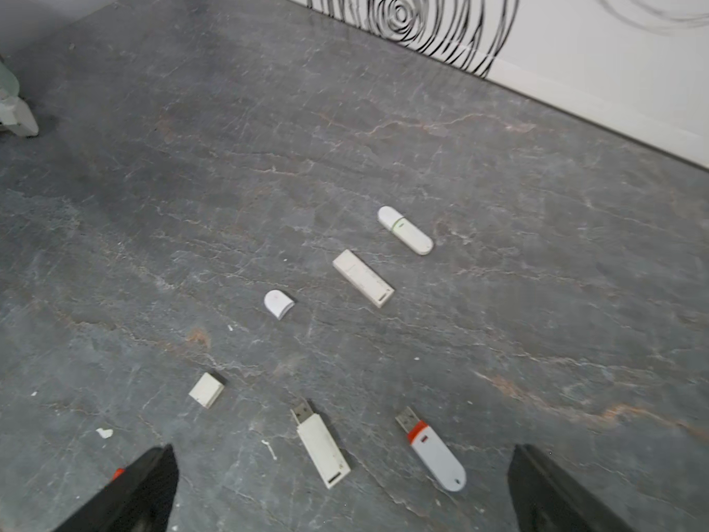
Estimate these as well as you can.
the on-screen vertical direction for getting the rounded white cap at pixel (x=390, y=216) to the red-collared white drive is down
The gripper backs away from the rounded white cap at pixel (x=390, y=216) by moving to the left.
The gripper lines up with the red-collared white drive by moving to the right.
